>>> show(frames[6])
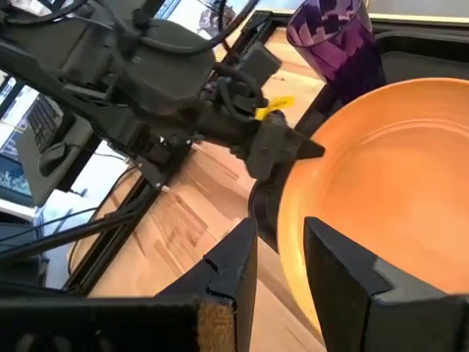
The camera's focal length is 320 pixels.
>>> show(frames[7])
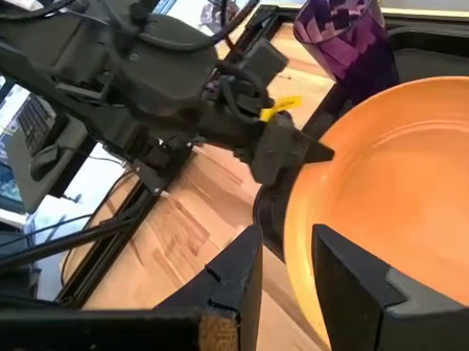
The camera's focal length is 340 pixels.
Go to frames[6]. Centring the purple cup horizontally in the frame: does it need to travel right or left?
left
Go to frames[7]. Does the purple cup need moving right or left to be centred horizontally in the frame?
left
